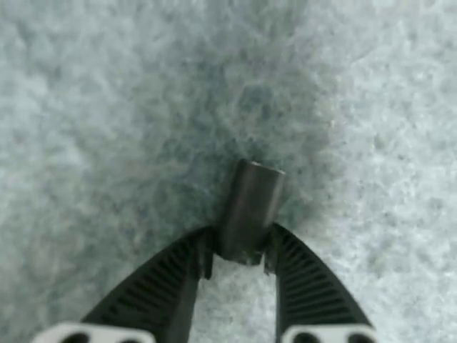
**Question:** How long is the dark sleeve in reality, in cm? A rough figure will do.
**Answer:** 3 centimetres

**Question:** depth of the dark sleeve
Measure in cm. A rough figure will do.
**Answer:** 10 centimetres

